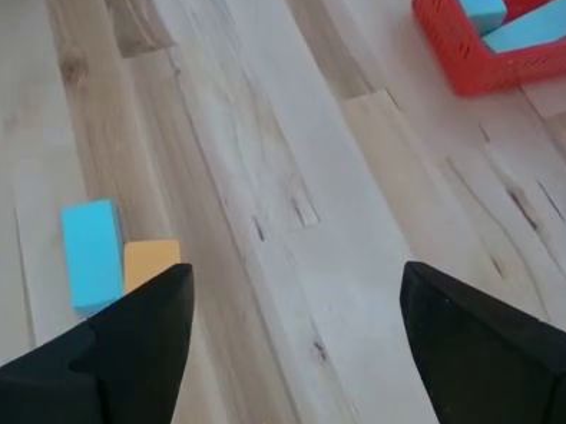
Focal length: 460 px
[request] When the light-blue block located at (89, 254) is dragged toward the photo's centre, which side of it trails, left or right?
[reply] left
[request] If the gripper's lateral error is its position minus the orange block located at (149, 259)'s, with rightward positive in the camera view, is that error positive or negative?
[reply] positive
